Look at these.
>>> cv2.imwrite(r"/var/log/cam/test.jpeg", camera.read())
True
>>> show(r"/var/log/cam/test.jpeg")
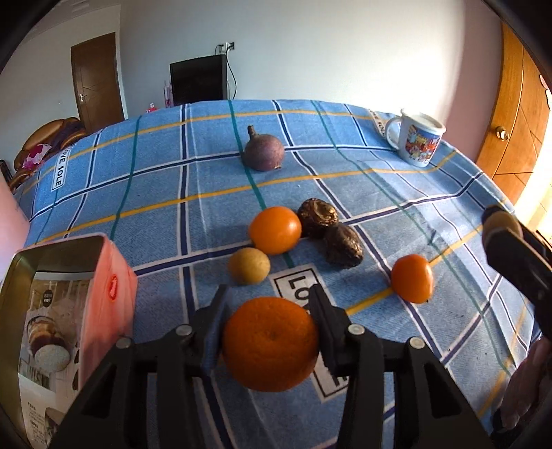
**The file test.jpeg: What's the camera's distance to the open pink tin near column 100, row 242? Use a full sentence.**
Measured from the camera, the open pink tin near column 100, row 242 is 11.0 centimetres away.

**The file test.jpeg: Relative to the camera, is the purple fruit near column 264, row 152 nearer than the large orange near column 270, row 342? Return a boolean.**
false

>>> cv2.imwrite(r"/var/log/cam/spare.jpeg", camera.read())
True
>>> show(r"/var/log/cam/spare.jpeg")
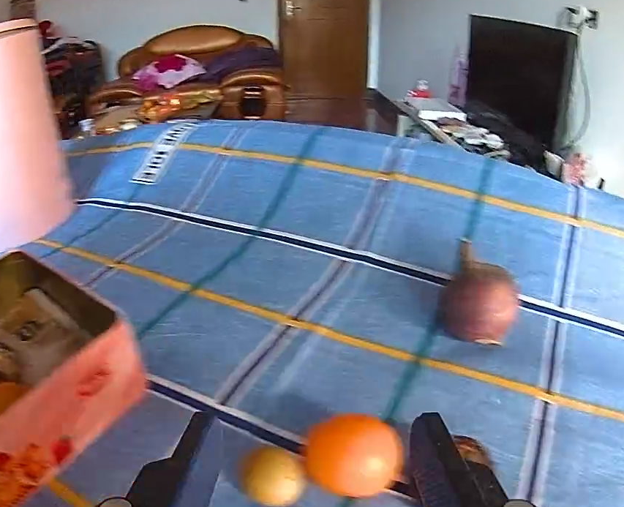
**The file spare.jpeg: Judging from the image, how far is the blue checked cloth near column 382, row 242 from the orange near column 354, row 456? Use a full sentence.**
Going straight from the blue checked cloth near column 382, row 242 to the orange near column 354, row 456 covers 18.9 centimetres.

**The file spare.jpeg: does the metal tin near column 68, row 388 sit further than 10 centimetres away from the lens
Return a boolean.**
true

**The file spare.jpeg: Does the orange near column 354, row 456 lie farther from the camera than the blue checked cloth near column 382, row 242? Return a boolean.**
false

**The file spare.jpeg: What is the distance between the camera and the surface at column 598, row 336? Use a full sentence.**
The distance between the lens and the surface at column 598, row 336 is 24.9 centimetres.

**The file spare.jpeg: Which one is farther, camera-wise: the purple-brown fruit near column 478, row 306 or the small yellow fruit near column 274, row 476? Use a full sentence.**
Looking at the purple-brown fruit near column 478, row 306 and the small yellow fruit near column 274, row 476, the one further back is the purple-brown fruit.

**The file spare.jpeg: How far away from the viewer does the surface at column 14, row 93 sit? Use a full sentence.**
The camera is separated from the surface at column 14, row 93 by 32.3 centimetres.

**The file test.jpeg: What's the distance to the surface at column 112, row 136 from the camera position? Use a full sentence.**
The distance from the camera to the surface at column 112, row 136 comes out to 23.6 centimetres.

